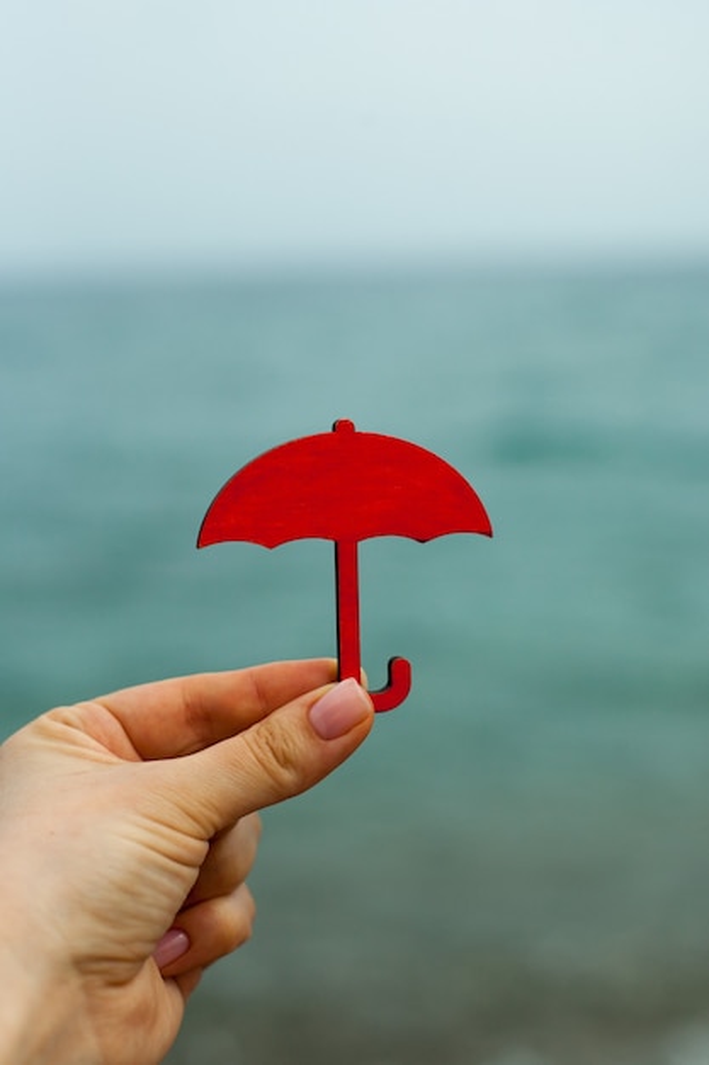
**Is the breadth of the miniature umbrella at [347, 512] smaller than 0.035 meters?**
no

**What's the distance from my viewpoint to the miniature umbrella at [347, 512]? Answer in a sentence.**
The miniature umbrella at [347, 512] sits about 0.441 meters away.

